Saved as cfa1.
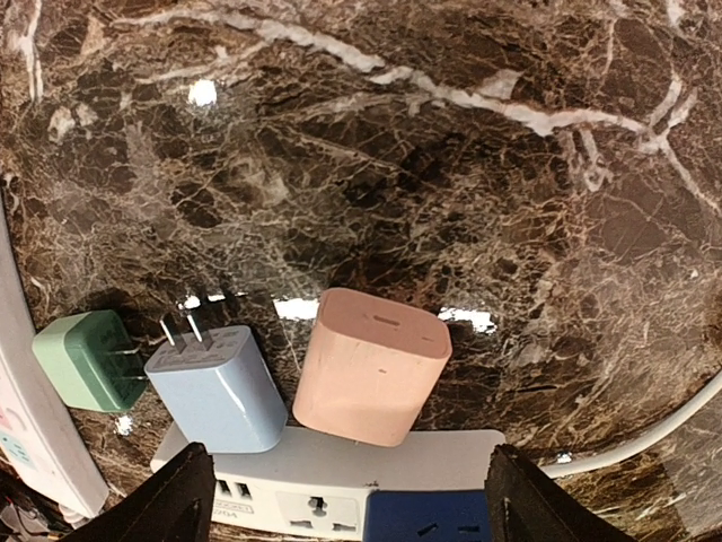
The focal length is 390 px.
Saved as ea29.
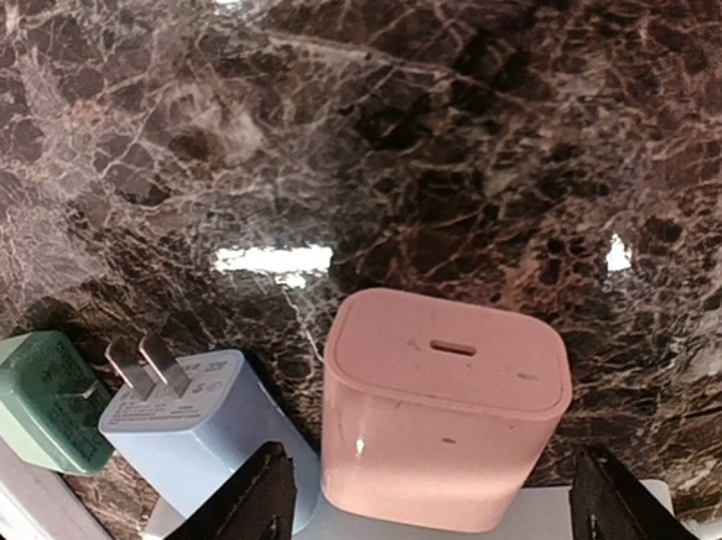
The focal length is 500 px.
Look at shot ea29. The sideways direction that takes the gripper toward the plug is left.
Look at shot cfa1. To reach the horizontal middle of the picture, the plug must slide right.
